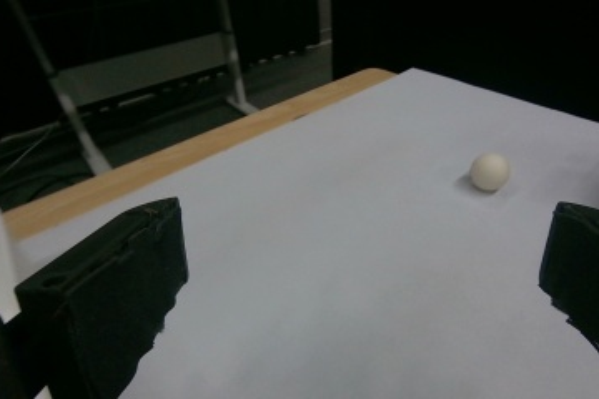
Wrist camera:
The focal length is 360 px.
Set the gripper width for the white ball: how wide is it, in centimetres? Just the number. 3.9
